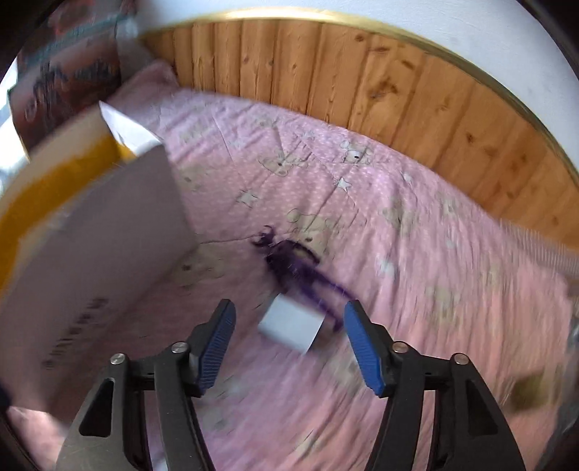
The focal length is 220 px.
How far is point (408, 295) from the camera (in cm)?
22.0
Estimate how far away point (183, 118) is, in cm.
38.9
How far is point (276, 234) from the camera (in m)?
0.246
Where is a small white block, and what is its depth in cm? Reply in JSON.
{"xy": [289, 322], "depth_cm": 17.6}
